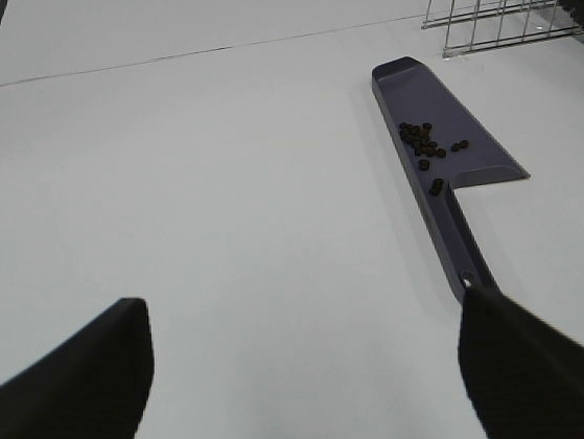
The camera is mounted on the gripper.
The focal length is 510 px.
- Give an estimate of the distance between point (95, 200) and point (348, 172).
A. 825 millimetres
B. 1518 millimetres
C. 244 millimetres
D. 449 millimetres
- C
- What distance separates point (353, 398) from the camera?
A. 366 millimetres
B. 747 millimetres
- A
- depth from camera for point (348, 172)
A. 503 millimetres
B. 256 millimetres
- A
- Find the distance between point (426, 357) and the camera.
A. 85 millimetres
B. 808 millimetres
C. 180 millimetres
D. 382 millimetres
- D
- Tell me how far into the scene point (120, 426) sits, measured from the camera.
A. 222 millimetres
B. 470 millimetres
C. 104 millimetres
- C
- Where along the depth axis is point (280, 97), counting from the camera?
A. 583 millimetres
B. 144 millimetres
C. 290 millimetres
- A
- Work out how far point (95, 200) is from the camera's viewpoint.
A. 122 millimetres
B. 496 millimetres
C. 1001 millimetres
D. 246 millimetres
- B
